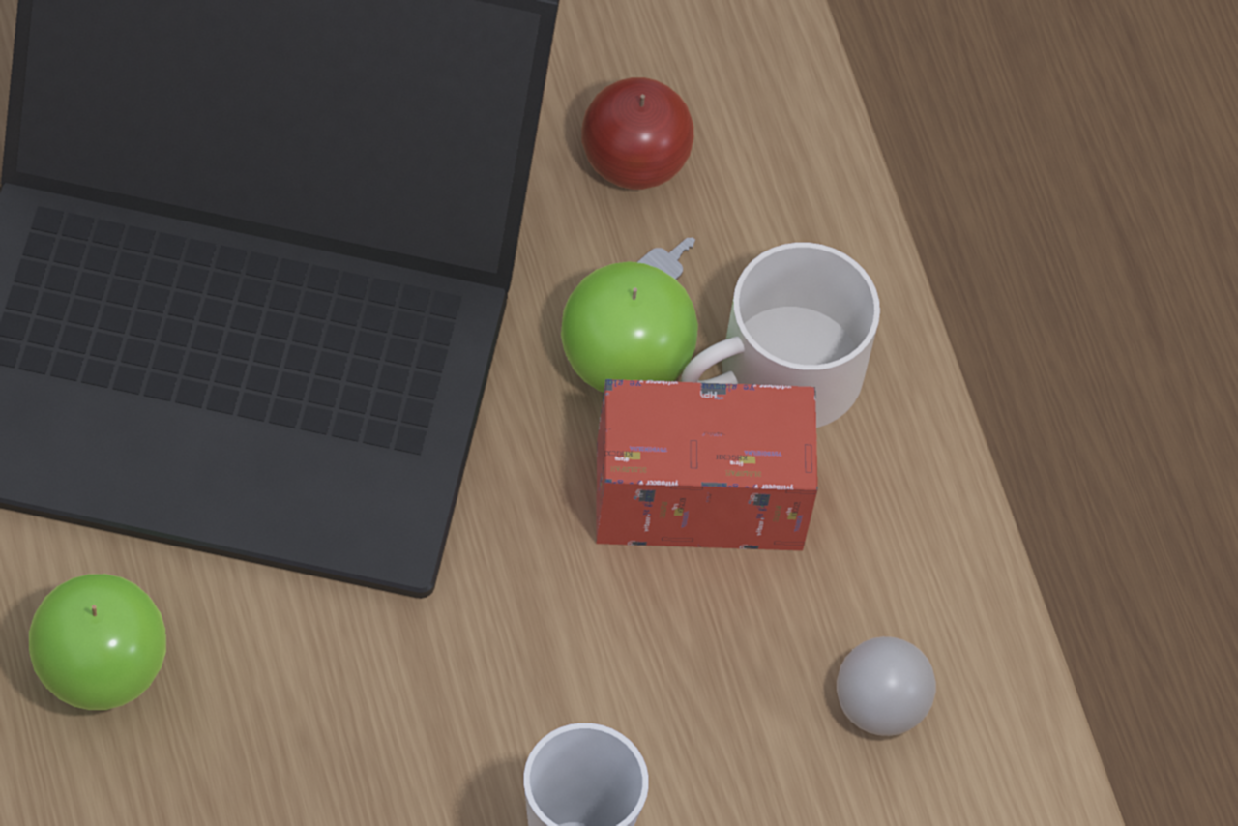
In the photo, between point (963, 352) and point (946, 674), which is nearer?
point (946, 674)

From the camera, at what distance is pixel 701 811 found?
2.297 metres

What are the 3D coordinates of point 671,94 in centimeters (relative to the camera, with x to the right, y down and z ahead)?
(3.2, -19.5, 245.9)

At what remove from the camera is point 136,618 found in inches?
88.90

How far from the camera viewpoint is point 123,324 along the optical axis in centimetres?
240.6

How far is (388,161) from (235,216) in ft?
0.344

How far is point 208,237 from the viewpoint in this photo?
2.440 m

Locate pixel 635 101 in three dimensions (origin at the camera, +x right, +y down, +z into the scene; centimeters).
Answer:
(1.0, -18.9, 244.7)

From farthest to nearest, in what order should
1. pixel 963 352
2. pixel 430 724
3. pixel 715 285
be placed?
pixel 963 352 → pixel 715 285 → pixel 430 724

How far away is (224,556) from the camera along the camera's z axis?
235.0 centimetres

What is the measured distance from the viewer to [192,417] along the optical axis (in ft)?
7.812

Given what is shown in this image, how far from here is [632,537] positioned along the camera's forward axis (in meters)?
2.365

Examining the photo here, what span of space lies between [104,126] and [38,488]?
22.9 cm

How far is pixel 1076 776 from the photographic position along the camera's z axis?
7.624 feet

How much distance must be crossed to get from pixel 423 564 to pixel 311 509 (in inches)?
2.91

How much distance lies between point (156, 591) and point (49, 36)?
339 mm
